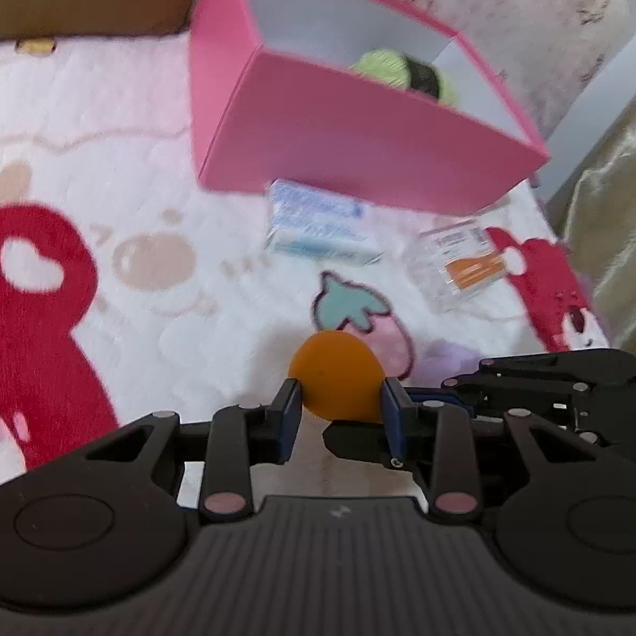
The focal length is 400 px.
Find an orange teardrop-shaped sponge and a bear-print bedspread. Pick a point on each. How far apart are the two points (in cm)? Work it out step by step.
Orange teardrop-shaped sponge: at (338, 372), depth ≈ 15.4 cm
Bear-print bedspread: at (86, 291), depth ≈ 17.4 cm
Difference across the image ≈ 13.4 cm
Depth difference = 17.4 - 15.4 = 2.0 cm
Distance = sqrt(difference across the image^2 + depth difference^2) = sqrt(13.4^2 + 2.0^2) = 13.5 cm
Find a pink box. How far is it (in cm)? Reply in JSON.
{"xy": [280, 105], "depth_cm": 18.8}
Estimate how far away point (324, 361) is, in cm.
15.5
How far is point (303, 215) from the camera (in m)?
0.244
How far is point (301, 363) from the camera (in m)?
0.156
